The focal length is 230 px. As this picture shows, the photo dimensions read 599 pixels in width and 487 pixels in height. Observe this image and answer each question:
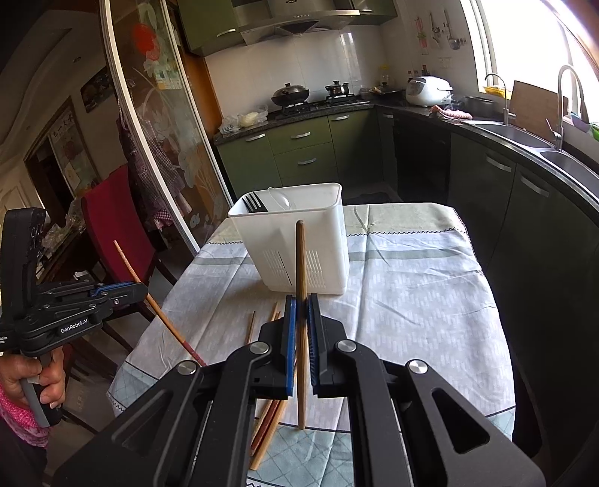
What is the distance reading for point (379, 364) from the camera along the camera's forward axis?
0.064 metres

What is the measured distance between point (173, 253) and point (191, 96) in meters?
1.414

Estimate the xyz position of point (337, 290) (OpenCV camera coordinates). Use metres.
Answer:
(0.060, 0.064, 0.339)

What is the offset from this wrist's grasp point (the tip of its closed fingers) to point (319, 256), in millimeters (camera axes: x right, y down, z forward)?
(27, -24, 168)

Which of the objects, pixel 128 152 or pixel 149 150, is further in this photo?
pixel 128 152

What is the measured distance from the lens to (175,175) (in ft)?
3.327

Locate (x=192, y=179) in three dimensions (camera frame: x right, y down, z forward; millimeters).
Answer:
(-599, -388, 1181)

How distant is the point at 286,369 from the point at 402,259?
1.148 ft

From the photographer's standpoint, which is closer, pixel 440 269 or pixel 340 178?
pixel 440 269

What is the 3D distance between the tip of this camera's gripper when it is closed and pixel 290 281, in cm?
22.4

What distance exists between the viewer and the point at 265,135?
1.578 m

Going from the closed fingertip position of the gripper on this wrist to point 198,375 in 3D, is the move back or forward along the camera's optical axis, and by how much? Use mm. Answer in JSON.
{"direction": "back", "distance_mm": 68}

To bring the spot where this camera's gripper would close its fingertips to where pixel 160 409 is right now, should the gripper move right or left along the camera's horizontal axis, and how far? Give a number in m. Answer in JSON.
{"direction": "left", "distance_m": 0.041}

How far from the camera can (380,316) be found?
29.8 cm

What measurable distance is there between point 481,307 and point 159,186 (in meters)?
1.083

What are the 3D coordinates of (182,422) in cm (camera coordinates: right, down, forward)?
(-3.1, 4.7, 4.2)

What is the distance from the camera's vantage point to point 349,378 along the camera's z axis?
0.065 metres

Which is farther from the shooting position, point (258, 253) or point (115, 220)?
point (115, 220)

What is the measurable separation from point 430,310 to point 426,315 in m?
0.012

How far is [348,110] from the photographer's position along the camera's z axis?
1.493 m

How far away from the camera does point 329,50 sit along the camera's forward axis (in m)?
1.553

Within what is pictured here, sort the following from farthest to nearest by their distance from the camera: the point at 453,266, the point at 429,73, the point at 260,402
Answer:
the point at 429,73 > the point at 453,266 > the point at 260,402

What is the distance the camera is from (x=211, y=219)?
1.357 meters

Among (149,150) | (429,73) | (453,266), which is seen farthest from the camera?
(429,73)

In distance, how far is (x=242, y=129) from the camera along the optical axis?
167.7 centimetres

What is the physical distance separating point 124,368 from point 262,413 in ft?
0.980

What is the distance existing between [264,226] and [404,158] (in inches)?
56.26
